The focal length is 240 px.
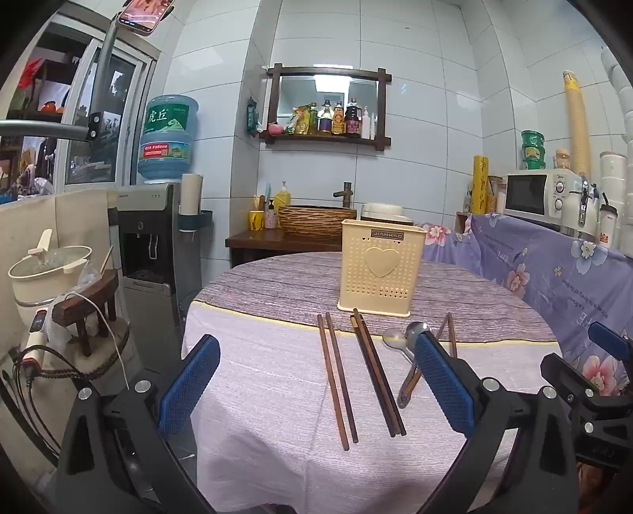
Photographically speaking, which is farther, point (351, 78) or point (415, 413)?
point (351, 78)

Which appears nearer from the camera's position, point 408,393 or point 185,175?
point 408,393

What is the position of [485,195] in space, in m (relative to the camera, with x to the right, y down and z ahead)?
(0.976, -0.404, 1.123)

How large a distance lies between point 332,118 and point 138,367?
1753mm

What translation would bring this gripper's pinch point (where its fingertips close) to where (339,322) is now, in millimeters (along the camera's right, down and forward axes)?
(36, 57, 253)

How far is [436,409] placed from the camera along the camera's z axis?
19.8cm

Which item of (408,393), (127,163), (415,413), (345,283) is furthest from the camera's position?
(127,163)

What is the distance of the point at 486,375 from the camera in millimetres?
236

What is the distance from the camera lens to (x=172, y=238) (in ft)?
2.774

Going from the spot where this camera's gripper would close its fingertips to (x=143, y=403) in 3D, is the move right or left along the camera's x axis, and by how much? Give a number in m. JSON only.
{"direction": "left", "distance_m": 0.052}

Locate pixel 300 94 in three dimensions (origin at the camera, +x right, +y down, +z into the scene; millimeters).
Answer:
(-103, -1070, 1247)

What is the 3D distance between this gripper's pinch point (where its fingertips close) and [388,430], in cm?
14.3

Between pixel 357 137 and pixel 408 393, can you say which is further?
pixel 357 137

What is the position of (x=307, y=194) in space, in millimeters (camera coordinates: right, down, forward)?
(-60, -422, 1410)

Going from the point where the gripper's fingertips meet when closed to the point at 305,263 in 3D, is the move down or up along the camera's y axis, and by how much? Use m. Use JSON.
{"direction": "up", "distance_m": 0.040}

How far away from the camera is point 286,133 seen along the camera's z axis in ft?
4.050

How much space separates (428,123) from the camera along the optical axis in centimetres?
123.4

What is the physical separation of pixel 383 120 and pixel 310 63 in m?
0.625

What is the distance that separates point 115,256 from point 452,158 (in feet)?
6.430

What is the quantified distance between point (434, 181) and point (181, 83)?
1.600 metres

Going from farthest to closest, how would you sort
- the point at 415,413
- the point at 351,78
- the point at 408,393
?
the point at 351,78 → the point at 408,393 → the point at 415,413

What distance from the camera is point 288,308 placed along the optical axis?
42.1 cm

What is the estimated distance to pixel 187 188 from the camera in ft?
2.684

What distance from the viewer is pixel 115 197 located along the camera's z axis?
757mm

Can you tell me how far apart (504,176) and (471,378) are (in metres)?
1.504

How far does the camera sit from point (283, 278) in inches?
22.14

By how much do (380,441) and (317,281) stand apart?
41.6cm
